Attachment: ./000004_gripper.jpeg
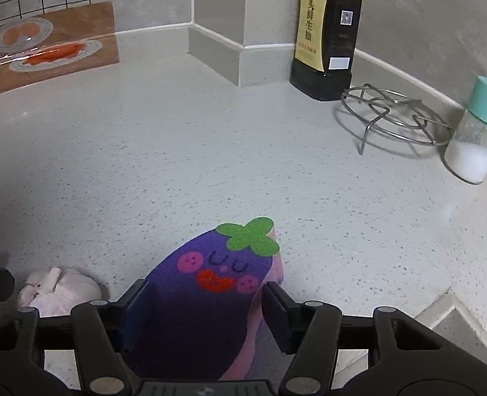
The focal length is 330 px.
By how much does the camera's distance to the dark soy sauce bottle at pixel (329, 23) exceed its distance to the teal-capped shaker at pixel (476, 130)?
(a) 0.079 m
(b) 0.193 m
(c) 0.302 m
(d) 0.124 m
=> a
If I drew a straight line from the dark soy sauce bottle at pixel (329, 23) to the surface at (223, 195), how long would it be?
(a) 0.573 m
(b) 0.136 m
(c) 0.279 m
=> c
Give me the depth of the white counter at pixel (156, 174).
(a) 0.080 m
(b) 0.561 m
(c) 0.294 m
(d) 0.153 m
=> c
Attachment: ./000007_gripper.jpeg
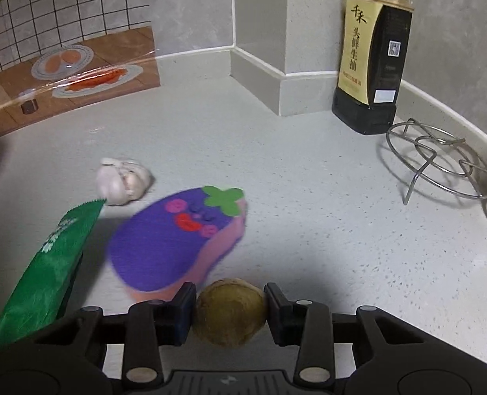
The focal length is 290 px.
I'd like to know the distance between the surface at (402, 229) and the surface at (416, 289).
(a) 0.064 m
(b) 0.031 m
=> a
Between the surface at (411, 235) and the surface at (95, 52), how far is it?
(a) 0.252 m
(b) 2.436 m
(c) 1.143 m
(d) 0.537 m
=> d
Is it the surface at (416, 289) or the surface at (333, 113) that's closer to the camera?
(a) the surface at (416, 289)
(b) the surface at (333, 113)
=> a
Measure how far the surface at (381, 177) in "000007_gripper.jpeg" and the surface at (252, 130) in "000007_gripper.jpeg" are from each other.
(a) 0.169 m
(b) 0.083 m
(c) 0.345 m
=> a
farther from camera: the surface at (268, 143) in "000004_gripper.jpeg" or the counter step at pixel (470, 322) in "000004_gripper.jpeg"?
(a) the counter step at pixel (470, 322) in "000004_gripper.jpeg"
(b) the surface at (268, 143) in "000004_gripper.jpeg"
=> b
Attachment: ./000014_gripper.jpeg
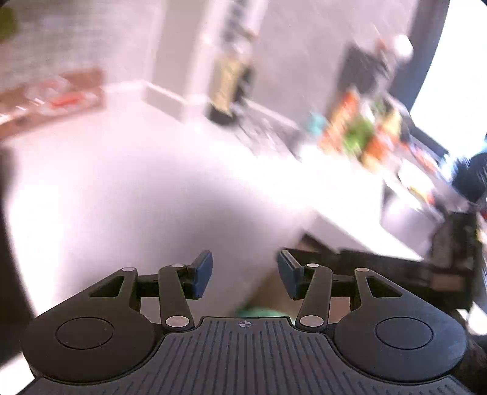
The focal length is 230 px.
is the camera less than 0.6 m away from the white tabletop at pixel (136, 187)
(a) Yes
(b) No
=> a
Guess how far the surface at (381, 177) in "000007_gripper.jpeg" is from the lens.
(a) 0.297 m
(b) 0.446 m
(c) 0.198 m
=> a
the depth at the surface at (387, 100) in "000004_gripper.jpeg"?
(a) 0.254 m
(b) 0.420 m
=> b
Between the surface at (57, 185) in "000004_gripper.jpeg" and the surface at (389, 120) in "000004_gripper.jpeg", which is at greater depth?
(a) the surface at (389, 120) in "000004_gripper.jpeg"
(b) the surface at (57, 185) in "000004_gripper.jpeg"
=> a
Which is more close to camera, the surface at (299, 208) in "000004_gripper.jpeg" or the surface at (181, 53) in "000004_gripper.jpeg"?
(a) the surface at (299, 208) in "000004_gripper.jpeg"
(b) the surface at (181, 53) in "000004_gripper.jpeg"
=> a
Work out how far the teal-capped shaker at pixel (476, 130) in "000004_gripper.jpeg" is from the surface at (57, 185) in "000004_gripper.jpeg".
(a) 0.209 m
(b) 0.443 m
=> b
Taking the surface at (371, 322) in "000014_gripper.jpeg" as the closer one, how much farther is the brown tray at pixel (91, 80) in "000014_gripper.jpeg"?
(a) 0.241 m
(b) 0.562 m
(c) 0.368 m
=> c
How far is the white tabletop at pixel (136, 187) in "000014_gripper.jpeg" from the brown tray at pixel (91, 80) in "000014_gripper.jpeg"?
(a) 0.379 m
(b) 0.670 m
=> a
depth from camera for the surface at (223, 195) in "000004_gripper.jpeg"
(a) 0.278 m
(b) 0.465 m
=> a
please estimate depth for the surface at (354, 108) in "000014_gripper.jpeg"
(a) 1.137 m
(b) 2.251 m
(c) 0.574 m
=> c
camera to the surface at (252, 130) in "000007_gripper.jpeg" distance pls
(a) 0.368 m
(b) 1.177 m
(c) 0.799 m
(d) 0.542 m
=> a
